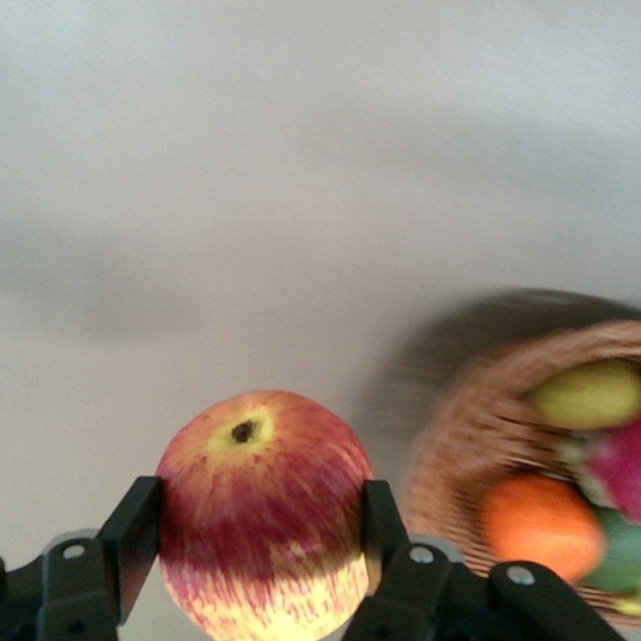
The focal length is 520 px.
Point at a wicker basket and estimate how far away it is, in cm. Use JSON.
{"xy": [484, 434], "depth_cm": 35.2}
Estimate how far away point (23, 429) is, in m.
0.39
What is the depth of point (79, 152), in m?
0.30
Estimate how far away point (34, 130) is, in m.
0.30
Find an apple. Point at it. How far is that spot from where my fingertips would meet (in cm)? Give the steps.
Where the fingertips would meet: pixel (261, 521), depth ≈ 16.4 cm
Apple: pixel (265, 474), depth ≈ 13.3 cm
Ahead = object depth - fingertip depth = 13.3 - 16.4 = -3.1 cm
Right of the fingertips ≈ 0.3 cm
Down from the fingertips ≈ -2.4 cm
Total distance = √(ahead² + right² + down²) = √((-3.1)² + 0.3² + (-2.4)²) = 3.9 cm
